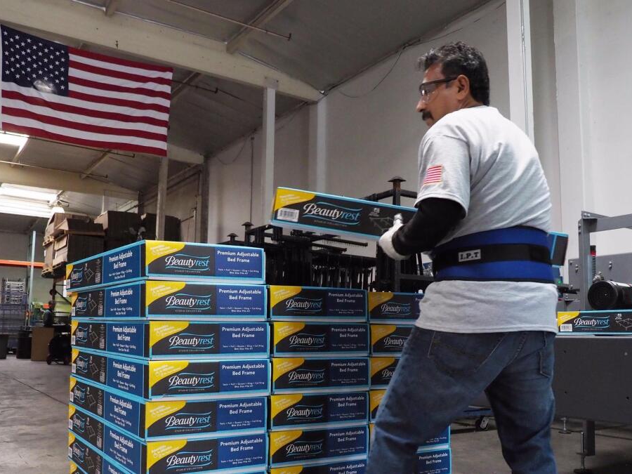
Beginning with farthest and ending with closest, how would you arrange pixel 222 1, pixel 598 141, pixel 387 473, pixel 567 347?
pixel 222 1 → pixel 598 141 → pixel 567 347 → pixel 387 473

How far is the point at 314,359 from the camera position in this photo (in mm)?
2374

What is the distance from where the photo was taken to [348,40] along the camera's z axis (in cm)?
916

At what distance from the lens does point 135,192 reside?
17.5 metres

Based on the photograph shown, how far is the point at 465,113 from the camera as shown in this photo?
5.58 feet

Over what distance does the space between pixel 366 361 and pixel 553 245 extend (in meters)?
0.95

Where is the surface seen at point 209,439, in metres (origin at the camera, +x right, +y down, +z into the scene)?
(-0.39, 0.74, 2.15)

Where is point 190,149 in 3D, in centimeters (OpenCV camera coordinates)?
(-307, -215, 1443)

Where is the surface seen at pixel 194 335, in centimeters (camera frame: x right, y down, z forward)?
(-45, 36, 217)

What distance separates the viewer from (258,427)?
225cm

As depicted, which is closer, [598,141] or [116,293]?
[116,293]

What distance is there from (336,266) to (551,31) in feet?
17.4

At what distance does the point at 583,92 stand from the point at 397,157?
2777 millimetres

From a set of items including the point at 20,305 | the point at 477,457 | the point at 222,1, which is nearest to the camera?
the point at 477,457

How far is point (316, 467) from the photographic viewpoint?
2.33 m

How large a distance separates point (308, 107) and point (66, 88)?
178 inches

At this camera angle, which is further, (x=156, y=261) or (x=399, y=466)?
(x=156, y=261)

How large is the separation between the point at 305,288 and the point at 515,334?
0.96 meters

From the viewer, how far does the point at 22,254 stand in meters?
26.4

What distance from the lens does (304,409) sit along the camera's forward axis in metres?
2.34

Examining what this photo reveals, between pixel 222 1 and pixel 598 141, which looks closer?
pixel 598 141

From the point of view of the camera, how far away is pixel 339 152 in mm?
10265

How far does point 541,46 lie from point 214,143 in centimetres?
834
